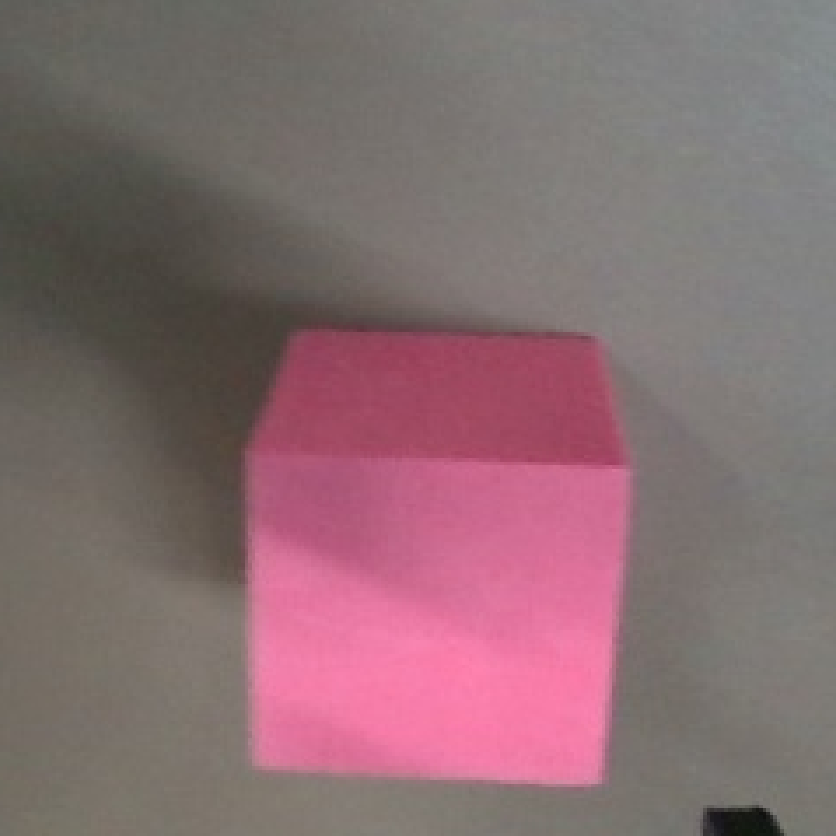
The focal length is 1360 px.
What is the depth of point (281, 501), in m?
0.20
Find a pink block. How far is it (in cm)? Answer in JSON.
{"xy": [438, 473], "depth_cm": 20.1}
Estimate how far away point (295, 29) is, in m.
0.24
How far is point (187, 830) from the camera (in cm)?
30.0
